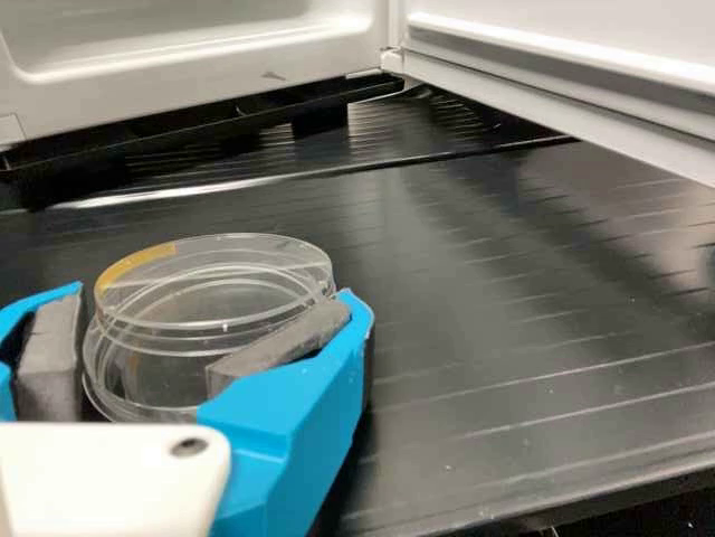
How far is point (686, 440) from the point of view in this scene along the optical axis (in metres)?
0.154

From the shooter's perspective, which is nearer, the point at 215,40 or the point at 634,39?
the point at 634,39

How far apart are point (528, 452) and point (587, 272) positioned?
4.36 inches

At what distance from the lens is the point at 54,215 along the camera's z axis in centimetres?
32.3

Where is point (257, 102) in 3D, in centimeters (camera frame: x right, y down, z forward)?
(-7.8, -13.6, 41.1)

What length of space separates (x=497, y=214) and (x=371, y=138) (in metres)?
0.148

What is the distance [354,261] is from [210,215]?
106mm

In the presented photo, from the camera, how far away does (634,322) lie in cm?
20.2

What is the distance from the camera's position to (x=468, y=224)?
11.03 inches

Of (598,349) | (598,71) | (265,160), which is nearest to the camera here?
(598,349)

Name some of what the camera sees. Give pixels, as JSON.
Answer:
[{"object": "dish", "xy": [206, 308]}]

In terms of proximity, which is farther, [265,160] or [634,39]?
[265,160]

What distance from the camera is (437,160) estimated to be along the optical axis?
36.0cm

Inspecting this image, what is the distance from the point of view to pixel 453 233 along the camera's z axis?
27.3 centimetres

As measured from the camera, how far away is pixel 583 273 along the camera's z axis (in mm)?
233

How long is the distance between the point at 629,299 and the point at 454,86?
0.208 meters

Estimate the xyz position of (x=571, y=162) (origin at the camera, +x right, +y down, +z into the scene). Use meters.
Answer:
(0.145, -0.071, 0.336)

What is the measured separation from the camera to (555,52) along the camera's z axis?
0.858 feet
